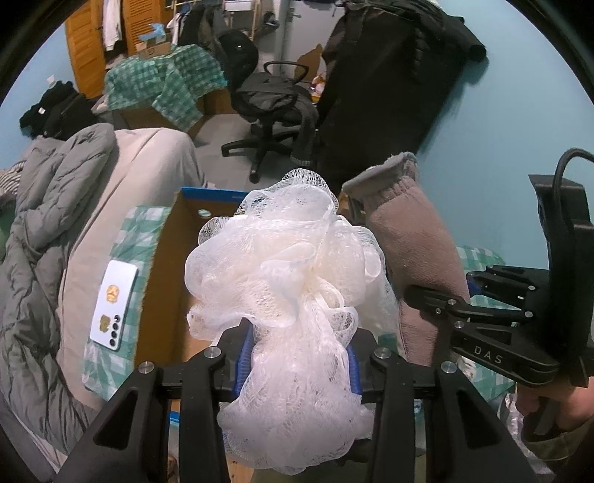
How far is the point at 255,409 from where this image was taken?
7.3 centimetres

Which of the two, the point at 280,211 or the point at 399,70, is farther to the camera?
the point at 399,70

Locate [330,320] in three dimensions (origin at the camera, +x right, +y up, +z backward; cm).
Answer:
(1.5, -3.0, -9.3)

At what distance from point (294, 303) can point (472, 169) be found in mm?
925

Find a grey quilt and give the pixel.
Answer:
[37,242]

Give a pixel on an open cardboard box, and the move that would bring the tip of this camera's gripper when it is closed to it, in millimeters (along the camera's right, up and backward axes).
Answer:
(167, 260), offset (-185, 20, -163)

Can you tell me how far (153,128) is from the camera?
924 millimetres

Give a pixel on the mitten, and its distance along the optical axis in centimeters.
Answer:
[412, 253], 16.1 centimeters

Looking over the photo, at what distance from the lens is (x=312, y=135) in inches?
47.90

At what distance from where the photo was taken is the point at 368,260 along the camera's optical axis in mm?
114

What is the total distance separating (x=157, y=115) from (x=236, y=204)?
5.237 ft

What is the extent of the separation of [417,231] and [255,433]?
167mm

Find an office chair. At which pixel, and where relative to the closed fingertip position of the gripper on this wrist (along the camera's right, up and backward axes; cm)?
[271,100], offset (-12.6, 82.8, -88.3)

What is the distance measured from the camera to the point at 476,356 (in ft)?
0.305

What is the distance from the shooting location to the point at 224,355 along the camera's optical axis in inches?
3.05

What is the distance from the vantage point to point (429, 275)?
0.516ft

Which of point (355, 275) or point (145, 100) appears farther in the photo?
point (145, 100)

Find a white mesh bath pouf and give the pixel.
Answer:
[293,268]

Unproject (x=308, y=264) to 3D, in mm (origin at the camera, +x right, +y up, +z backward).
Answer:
(6, -6, -100)

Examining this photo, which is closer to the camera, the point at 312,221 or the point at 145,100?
the point at 312,221

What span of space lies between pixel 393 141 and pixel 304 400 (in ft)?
4.038

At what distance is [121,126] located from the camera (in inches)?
49.28

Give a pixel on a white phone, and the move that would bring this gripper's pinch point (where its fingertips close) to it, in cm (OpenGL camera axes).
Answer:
(113, 305), offset (-33.6, -6.6, -18.3)
